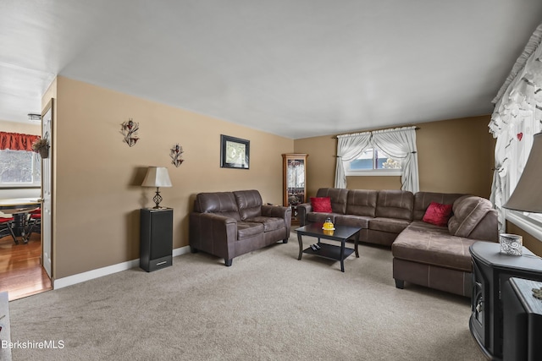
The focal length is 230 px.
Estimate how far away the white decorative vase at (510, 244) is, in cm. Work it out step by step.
Edge pixels: (499, 243), (522, 243)
Real span ~ 16.9 cm
Span in pixels = 522 - 499 = 23 px
Depth = focal length * real span / span in pixels = 230 * 16.9 / 23 = 169.0 cm
